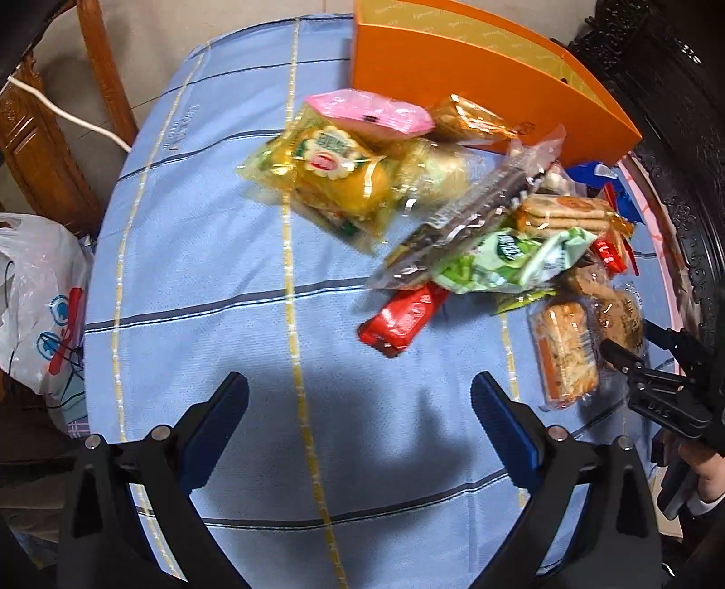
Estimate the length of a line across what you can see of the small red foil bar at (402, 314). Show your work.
Real size ≈ 2.8 cm
Edges: (390, 300), (418, 332)
Apparent size = √((418 - 390)² + (332 - 300)²) = 43 px
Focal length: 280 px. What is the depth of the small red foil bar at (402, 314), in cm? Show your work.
Depth = focal length × real size / apparent size = 280 × 2.8 / 43 = 18.2 cm
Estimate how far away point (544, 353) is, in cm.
17.9
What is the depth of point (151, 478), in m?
0.04
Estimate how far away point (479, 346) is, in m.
0.19
